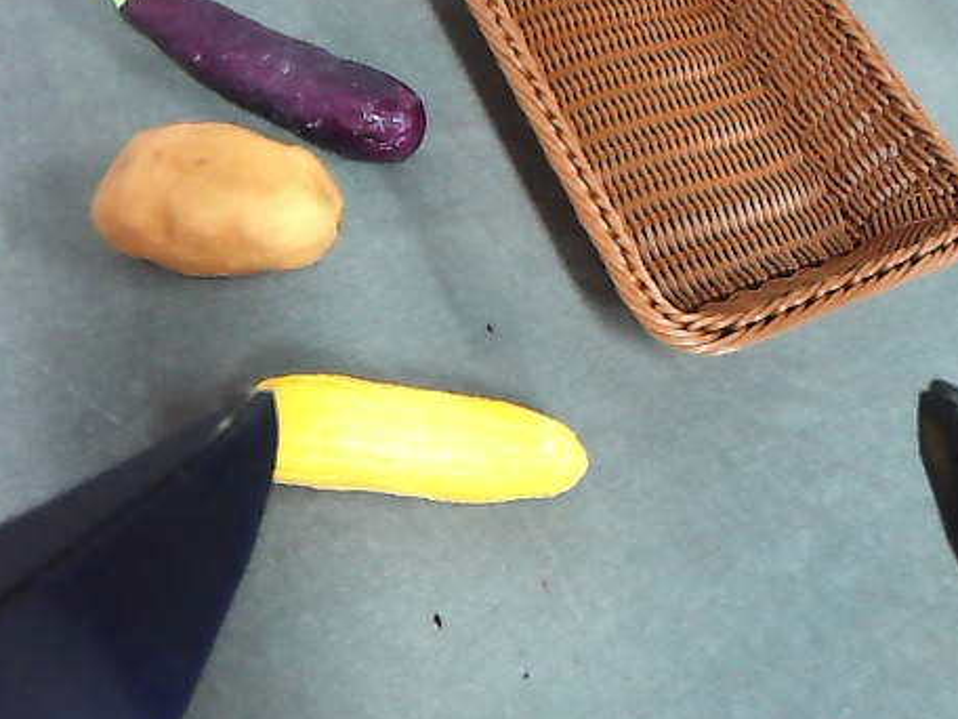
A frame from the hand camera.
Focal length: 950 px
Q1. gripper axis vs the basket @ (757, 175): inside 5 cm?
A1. No.

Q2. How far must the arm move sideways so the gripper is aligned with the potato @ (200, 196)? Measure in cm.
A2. Close to 15 cm to the left.

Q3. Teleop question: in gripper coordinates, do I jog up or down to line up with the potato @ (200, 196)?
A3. To aim directly at the potato @ (200, 196), the end effector must shift, in its own frame, down.

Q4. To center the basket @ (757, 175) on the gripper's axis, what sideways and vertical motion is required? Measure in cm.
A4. Aligning the claw with the basket @ (757, 175) in the gripper's frame takes 8 cm to the right and 8 cm down.

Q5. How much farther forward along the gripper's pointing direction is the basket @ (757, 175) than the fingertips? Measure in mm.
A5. 365 mm ahead.

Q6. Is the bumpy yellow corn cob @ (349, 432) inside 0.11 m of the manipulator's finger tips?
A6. No.

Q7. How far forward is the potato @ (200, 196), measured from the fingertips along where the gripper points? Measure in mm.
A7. Close to 231 mm.

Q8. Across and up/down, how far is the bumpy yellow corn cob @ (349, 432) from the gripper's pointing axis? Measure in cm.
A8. You'd move 9 cm to the left and 12 cm down.

